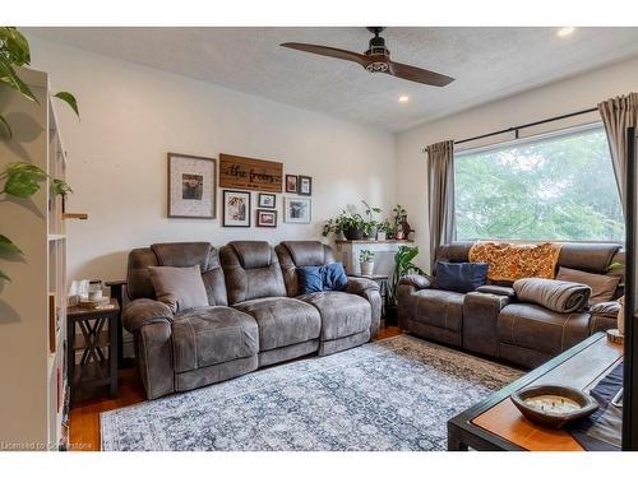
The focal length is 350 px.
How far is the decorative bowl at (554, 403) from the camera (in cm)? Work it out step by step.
Opposite edges: (513, 403), (598, 403)
Physical size ≈ 28.5 cm
Size in pixels = 598 − 513 = 85 px
Depth = focal length × physical size / size in pixels = 350 × 28.5 / 85 = 117.4 cm
